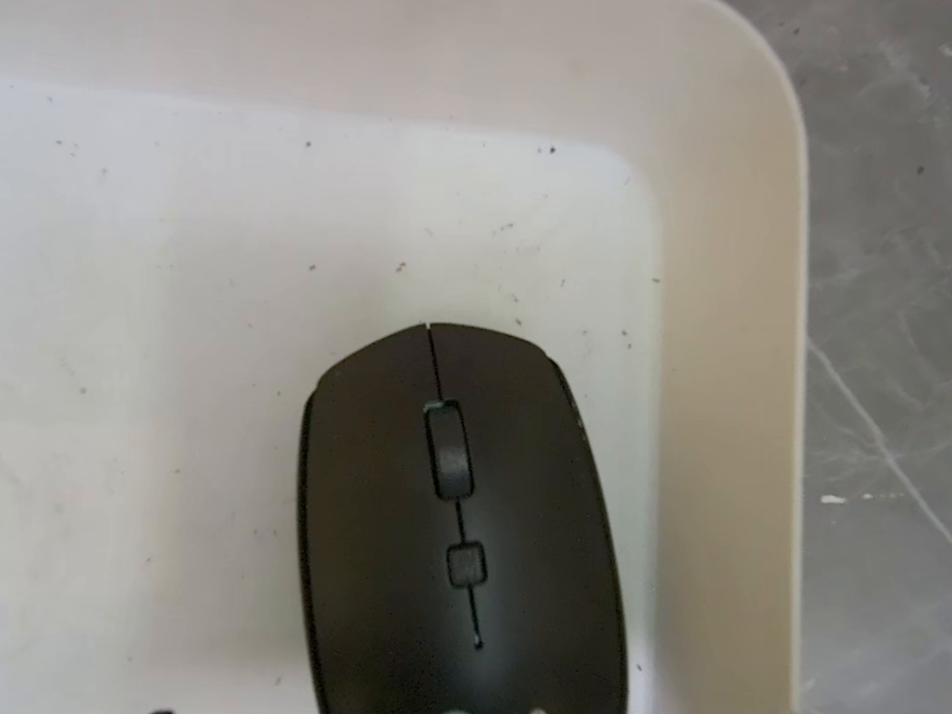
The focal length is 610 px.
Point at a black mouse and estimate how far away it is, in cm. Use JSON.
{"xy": [465, 623], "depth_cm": 10.3}
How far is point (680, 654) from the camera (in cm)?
13.4
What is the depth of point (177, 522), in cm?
13.0
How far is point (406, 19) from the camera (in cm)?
12.1
